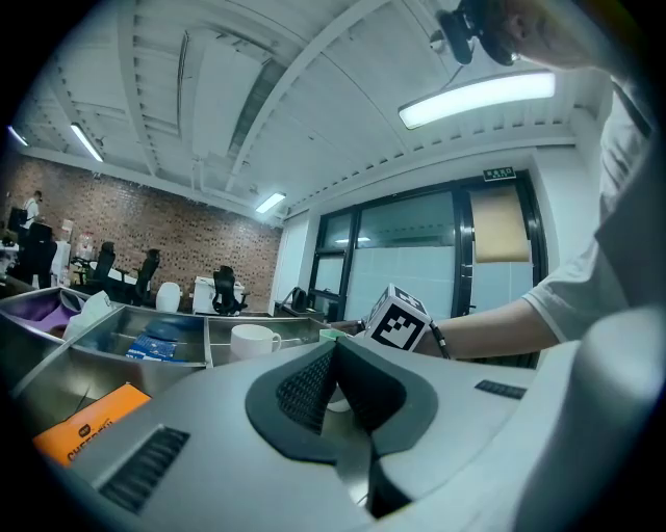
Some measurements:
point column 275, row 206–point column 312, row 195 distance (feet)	3.8
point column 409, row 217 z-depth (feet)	6.8
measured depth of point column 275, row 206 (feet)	12.1
